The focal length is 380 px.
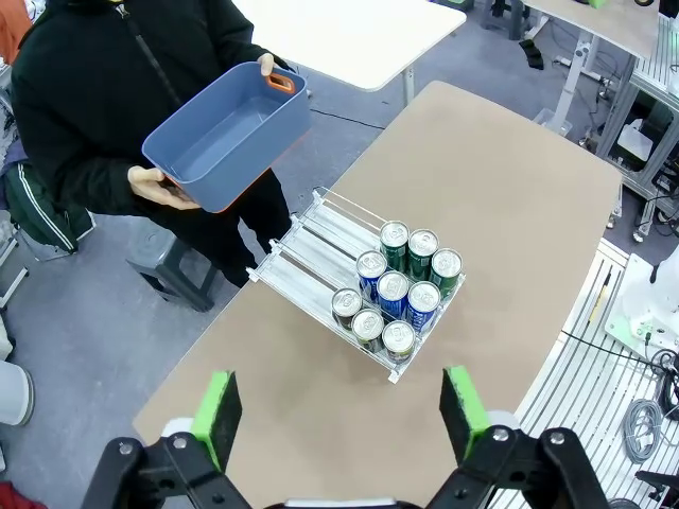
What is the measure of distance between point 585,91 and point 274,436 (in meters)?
2.75

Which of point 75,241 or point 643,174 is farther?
point 75,241

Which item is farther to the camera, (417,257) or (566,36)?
(566,36)

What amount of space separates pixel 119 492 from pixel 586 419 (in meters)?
0.92

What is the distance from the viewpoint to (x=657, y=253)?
1510 millimetres

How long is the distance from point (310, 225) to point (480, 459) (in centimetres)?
76.3

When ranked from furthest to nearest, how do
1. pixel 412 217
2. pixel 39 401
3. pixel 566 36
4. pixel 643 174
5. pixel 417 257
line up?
pixel 566 36, pixel 39 401, pixel 643 174, pixel 412 217, pixel 417 257

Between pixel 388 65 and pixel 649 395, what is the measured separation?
118.3 cm

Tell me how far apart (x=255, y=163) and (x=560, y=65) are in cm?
268.8

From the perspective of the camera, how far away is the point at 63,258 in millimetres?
2096

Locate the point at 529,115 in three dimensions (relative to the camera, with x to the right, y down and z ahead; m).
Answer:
(1.160, -0.871, 2.043)

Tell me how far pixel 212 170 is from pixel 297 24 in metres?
1.06

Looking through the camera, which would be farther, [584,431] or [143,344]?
[143,344]

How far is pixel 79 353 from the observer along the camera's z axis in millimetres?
1764

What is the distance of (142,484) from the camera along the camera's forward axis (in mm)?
90

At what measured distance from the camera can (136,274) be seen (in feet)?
6.39

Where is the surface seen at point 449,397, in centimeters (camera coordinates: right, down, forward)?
(4.4, 5.7, 14.3)

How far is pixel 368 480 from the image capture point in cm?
60.2

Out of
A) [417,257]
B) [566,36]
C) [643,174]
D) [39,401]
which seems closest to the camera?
[417,257]

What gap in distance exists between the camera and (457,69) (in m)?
2.29

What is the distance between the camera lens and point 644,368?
0.70m

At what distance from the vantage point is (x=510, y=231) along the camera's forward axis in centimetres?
76.9

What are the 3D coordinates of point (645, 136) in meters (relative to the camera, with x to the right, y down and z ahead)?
(1.652, -0.654, 1.524)
